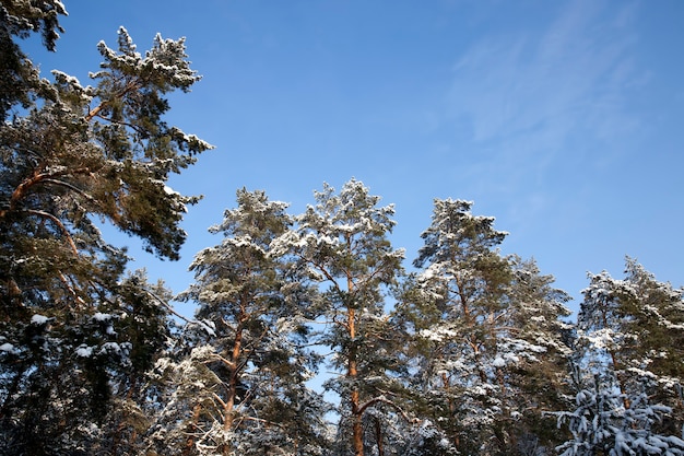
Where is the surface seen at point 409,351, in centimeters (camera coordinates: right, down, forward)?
(245, 450, 1465)

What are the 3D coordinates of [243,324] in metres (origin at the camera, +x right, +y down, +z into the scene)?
(-4.15, 4.04, 16.86)

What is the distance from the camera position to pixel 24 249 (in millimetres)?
8336

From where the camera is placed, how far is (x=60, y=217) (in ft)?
42.9

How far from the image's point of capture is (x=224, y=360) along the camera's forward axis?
16.1 metres

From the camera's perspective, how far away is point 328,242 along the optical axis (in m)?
15.6

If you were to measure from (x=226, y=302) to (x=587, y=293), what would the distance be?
17049 mm

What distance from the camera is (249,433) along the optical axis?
15.6 meters

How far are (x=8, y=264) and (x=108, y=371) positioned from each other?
2.84 meters

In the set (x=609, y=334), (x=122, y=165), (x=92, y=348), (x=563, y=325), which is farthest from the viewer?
(x=563, y=325)

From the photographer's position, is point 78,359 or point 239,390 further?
point 239,390

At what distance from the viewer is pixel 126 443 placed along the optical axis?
19.5 meters

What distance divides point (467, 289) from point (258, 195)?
1129cm

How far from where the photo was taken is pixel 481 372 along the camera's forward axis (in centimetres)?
1628

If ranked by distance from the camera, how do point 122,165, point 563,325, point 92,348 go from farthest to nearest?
point 563,325
point 122,165
point 92,348

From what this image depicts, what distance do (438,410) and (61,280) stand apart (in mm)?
11309

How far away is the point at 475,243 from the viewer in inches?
790

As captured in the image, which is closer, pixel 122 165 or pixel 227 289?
pixel 122 165

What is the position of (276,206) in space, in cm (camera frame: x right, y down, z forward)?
(-324, -109, 2000)

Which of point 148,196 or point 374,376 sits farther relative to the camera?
point 374,376

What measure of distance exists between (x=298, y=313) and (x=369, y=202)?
5.82m

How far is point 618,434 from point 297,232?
12.2 m

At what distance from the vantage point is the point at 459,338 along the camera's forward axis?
15.8 meters
